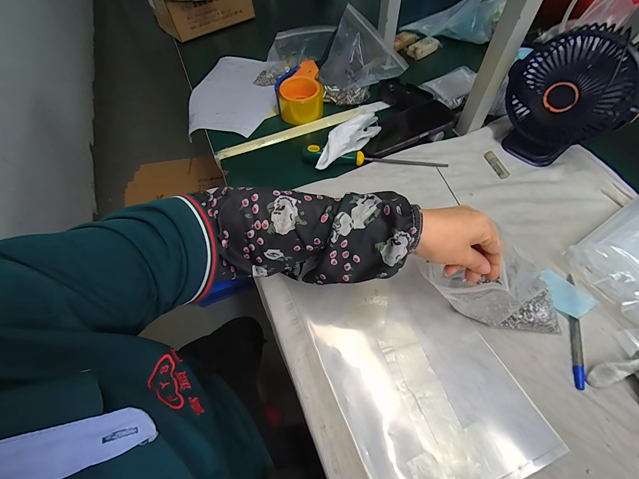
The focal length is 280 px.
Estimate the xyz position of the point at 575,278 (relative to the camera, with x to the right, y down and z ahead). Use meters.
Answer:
(0.331, 0.051, 0.362)

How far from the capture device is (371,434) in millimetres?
284

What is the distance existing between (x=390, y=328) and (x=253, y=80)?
64.7 centimetres

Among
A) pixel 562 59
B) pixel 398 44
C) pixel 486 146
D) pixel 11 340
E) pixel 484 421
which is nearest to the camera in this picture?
pixel 11 340

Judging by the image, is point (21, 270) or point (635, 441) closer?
point (21, 270)

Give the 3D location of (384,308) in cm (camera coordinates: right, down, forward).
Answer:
(8.2, 8.8, 35.7)

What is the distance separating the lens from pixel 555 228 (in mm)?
410

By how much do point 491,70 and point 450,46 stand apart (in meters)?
0.378

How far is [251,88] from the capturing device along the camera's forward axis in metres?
0.667

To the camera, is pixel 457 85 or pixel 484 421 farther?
pixel 457 85

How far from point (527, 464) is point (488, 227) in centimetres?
22.9

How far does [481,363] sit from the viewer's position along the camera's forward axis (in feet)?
1.048

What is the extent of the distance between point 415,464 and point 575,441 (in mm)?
161

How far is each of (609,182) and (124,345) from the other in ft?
2.143

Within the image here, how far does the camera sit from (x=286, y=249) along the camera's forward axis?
279 millimetres

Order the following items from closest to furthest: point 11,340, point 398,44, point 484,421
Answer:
1. point 11,340
2. point 484,421
3. point 398,44

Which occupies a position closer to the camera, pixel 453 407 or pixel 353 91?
pixel 453 407

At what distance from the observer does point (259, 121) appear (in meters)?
0.597

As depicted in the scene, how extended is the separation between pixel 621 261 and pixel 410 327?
0.842 ft

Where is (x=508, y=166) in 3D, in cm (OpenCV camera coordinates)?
(32.3, -12.6, 47.9)

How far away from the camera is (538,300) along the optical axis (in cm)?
32.3

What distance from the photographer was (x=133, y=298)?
205 mm

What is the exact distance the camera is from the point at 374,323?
34.8 centimetres
